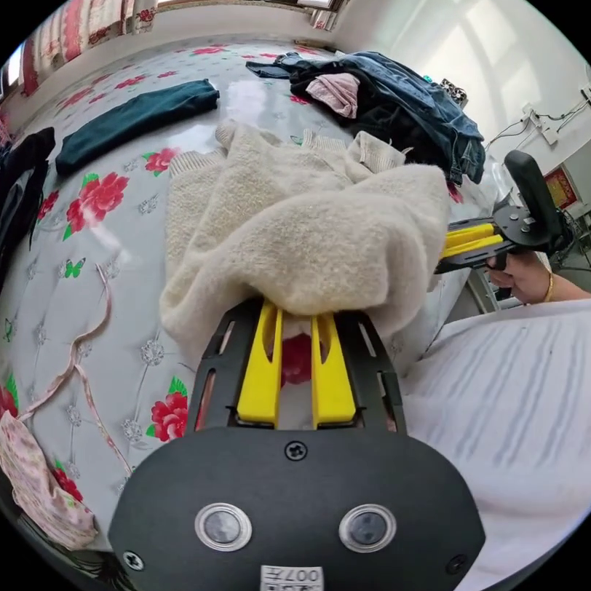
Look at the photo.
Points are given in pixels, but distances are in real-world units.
What is the distance between point column 238, row 410 and point column 218, row 392, measured point to point? Tell me briefly. 10 mm or so.
what is distance of point column 207, row 127 to the camera
Tell me briefly. It's about 327 mm away.
Which sits in front relative to the camera, point column 208, row 169 or point column 336, row 411? Tell me briefly. Pretty sure it's point column 336, row 411.
Which one is closer up, point column 143, row 329 or point column 335, row 136? Tell me briefly. Point column 143, row 329.
